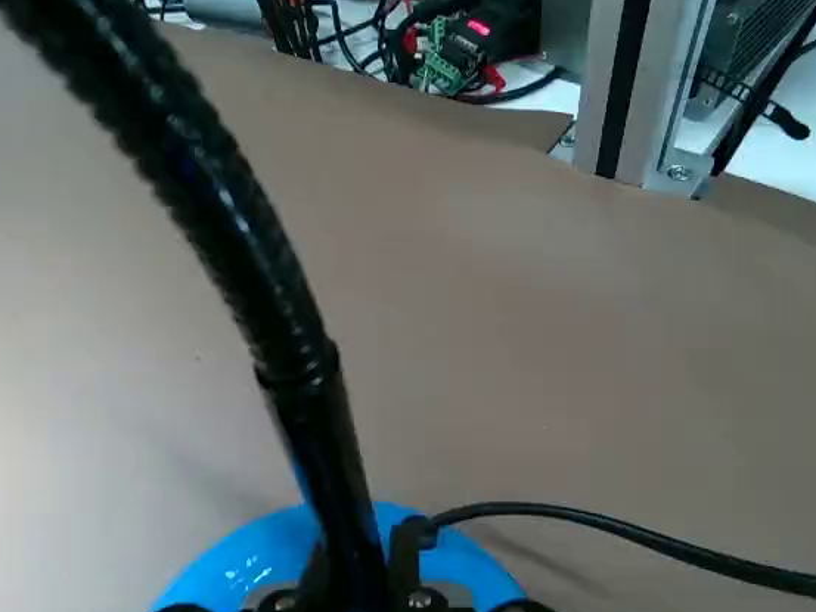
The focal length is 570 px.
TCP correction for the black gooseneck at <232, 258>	left: 1.0 centimeters; up: 7.5 centimeters
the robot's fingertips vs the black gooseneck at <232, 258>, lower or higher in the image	lower
